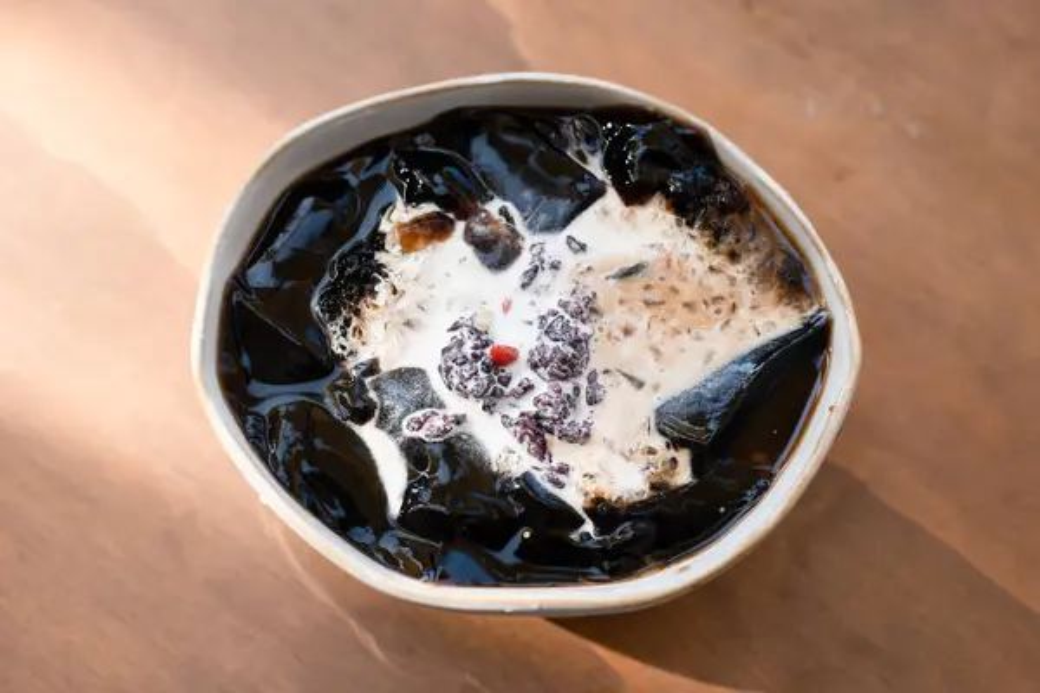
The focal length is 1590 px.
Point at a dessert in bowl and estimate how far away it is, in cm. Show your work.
Location: (522, 345)
Edge pixels: (200, 309), (850, 382)
Span in pixels = √((850 − 200)² + (382 − 309)²) = 654 px
Actual span ≈ 14.1 cm
Distance = focal length × actual span / span in pixels = 1590 × 14.1 / 654 = 34.3 cm
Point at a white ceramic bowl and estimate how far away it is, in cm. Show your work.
Location: (515, 94)
Edge pixels: (229, 208), (806, 479)
Span in pixels = √((806 − 229)² + (479 − 208)²) = 637 px
Actual span ≈ 13.5 cm
Distance = focal length × actual span / span in pixels = 1590 × 13.5 / 637 = 33.7 cm
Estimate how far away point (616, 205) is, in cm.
35.7
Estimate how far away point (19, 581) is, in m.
0.359
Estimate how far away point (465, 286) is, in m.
0.350
